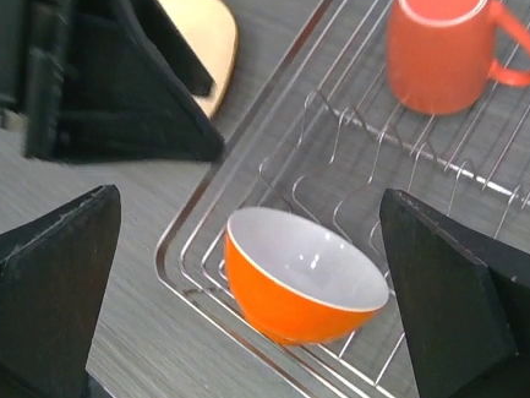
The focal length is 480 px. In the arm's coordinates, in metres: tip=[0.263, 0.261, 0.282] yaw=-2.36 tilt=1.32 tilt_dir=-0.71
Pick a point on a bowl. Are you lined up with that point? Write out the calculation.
Bowl: pixel (294, 292)
Going straight down, the gripper lands at: (340, 288)
Error right in the picture ≈ -0.016 m
Error up in the picture ≈ -0.010 m
Picture right, in the arm's axes = (cos(yaw), sin(yaw)) = (cos(-2.36), sin(-2.36)) = (-0.710, -0.704)
Picture up, in the arm's axes = (-sin(yaw), cos(yaw)) = (0.704, -0.710)
Move = error right × picture right + error up × picture up = -0.016 × (-0.710, -0.704) + (-0.010) × (0.704, -0.710) = (0.004, 0.018) m
New position = tip + move = (0.263, 0.261) + (0.004, 0.018) = (0.267, 0.279) m
Length of the move = √(0.004² + 0.018²) = 0.018 m
Lined up (within 0.02 m)? 0.018 < 0.02, so yes
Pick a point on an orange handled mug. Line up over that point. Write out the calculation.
Orange handled mug: pixel (446, 16)
Going straight down, the gripper lands at: (340, 288)
Error right in the picture ≈ 0.089 m
Error up in the picture ≈ 0.158 m
Picture right, in the arm's axes = (cos(yaw), sin(yaw)) = (cos(-2.36), sin(-2.36)) = (-0.710, -0.704)
Picture up, in the arm's axes = (-sin(yaw), cos(yaw)) = (0.704, -0.710)
Move = error right × picture right + error up × picture up = 0.089 × (-0.710, -0.704) + 0.158 × (0.704, -0.710) = (0.048, -0.175) m
New position = tip + move = (0.263, 0.261) + (0.048, -0.175) = (0.311, 0.086) m
Length of the move = √(0.048² + (-0.175)²) = 0.181 m
Lined up before the move (within 0.02 m)? 0.181 ≥ 0.02, so no
